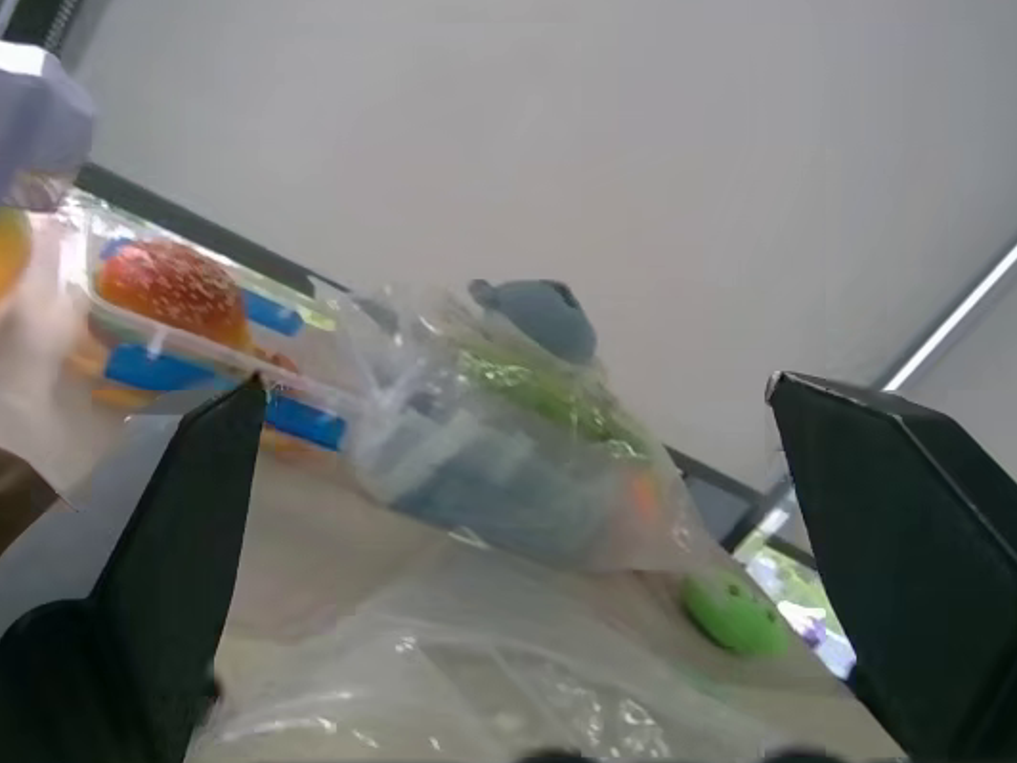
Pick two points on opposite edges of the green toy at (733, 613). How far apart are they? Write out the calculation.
Physical size ≈ 5.5 cm
Edge pixels: (711, 638), (755, 590)
Apparent size = sqrt((755 - 711)^2 + (638 - 590)^2) = 65 px
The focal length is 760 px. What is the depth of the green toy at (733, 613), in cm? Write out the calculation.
Distance from the camera = focal length * physical size / apparent size = 760 * 5.5 / 65 = 64.3 cm
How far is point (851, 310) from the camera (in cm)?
103.1
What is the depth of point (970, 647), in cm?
6.7
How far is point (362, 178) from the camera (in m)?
0.741
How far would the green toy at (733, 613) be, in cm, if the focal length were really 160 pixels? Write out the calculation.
Distance from the camera = focal length * physical size / apparent size = 160 * 5.5 / 65 = 13.5 cm
